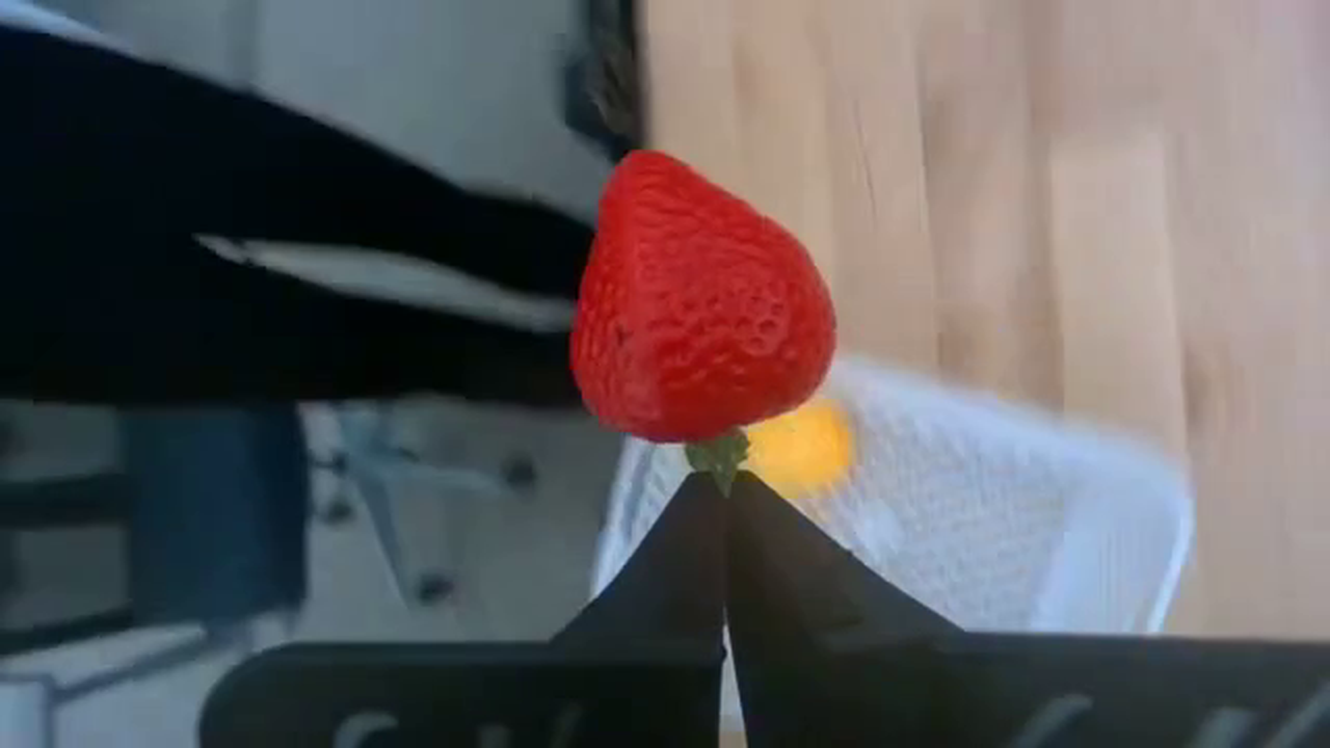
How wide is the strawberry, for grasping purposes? 35 millimeters
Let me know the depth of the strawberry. 85 millimeters
